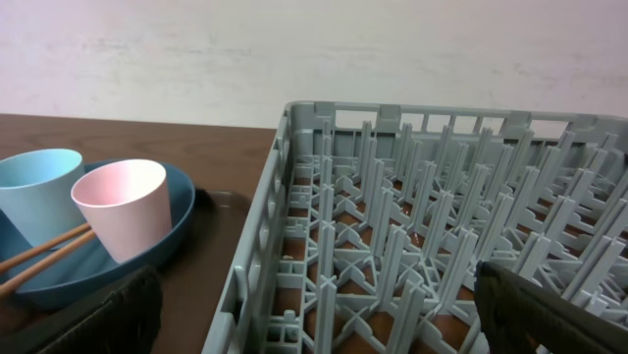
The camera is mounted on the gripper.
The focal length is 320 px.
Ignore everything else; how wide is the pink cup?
7.2cm
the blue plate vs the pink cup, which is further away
The pink cup
